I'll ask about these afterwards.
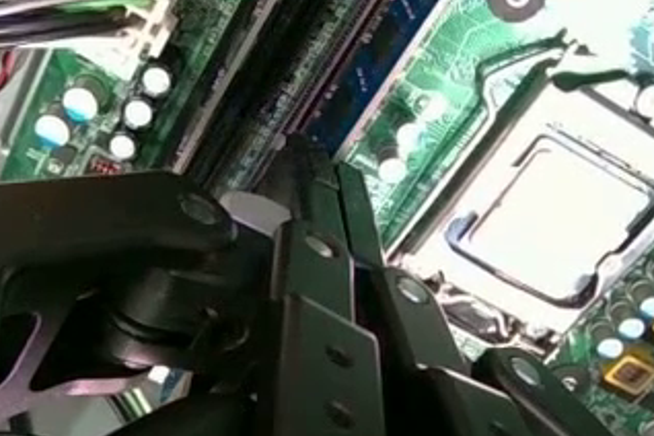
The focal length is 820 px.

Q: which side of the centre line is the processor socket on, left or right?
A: right
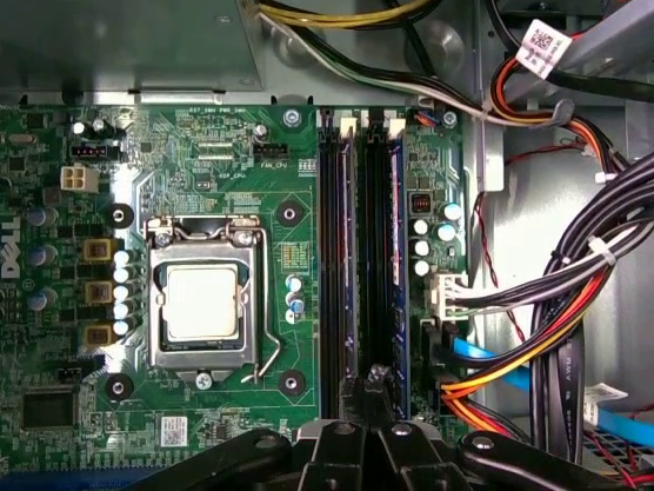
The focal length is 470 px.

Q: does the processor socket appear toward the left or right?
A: left
